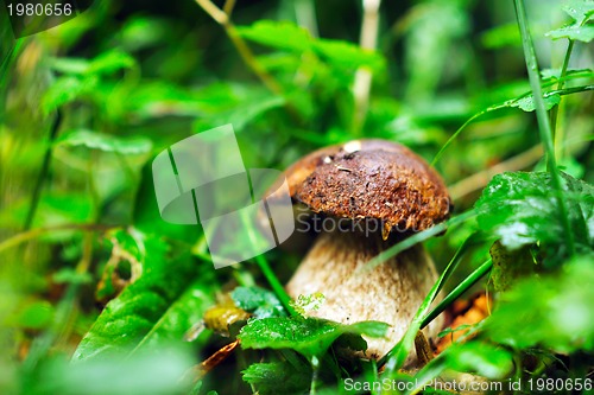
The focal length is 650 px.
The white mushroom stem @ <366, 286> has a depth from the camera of 0.27 m.
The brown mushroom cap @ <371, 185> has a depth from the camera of 0.25 m.
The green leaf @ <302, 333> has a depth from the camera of 0.23 m.
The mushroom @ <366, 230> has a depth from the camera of 0.29 m.
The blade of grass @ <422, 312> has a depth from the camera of 0.23 m.
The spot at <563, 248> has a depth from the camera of 0.21 m.
